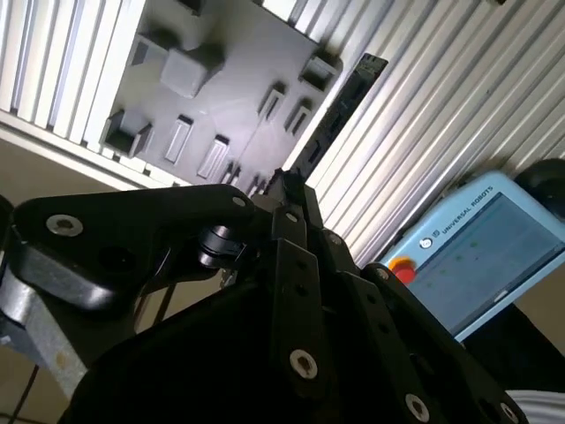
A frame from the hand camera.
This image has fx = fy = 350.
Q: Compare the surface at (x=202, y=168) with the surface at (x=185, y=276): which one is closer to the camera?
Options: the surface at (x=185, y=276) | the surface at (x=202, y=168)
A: the surface at (x=185, y=276)
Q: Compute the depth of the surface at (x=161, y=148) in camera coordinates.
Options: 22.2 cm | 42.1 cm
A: 42.1 cm
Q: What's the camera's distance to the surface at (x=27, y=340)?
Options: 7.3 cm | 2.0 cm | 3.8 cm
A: 7.3 cm
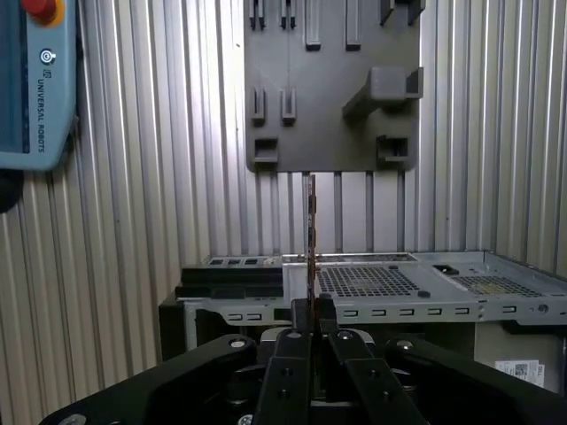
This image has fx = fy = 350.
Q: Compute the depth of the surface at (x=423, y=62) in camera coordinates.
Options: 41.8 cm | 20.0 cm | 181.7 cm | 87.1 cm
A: 41.8 cm
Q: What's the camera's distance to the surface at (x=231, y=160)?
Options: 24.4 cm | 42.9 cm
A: 42.9 cm
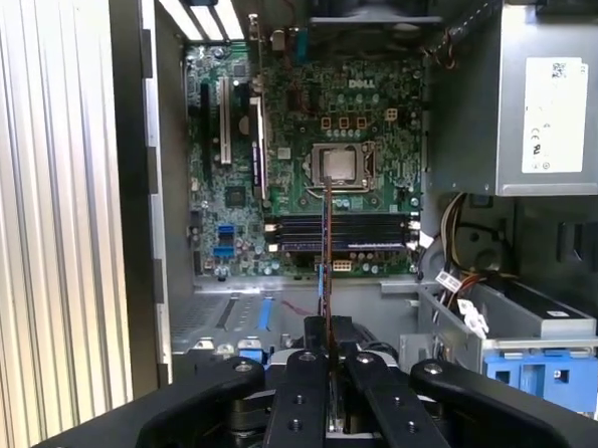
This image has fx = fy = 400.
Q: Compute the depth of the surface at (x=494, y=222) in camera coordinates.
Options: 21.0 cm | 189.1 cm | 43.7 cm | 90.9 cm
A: 43.7 cm
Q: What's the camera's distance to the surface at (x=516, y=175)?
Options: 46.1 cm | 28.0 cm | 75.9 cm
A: 28.0 cm
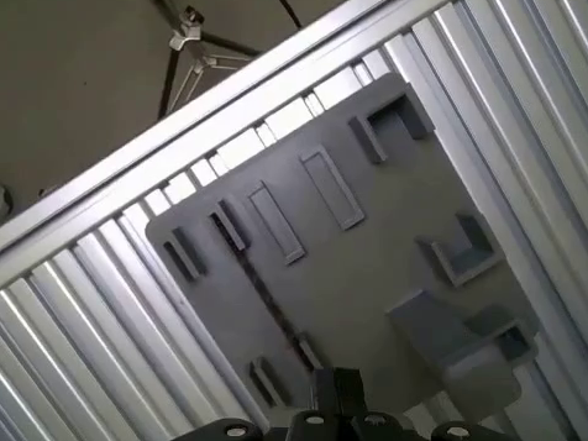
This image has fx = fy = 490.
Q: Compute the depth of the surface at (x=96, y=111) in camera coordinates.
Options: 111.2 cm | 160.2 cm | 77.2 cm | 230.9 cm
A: 111.2 cm
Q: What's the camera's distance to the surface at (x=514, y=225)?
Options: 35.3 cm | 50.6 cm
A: 35.3 cm
